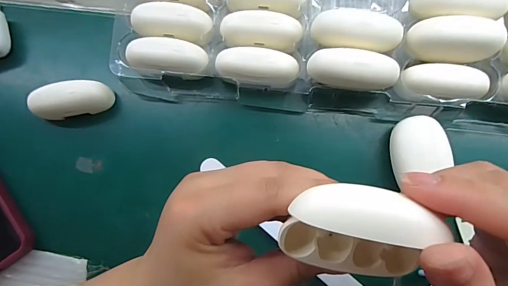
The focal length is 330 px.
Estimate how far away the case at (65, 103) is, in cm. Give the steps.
Edge pixels: (27, 107), (114, 92)
True size ≈ 7.5 cm
Apparent size = √((114 - 27)² + (107 - 92)²) = 88 px
Distance = focal length · true size / apparent size = 330 · 7.5 / 88 = 28.1 cm
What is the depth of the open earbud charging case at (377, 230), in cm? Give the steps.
Edge pixels: (282, 224), (453, 241)
True size ≈ 7.2 cm
Apparent size = √((453 - 282)² + (241 - 224)²) = 172 px
Distance = focal length · true size / apparent size = 330 · 7.2 / 172 = 13.8 cm
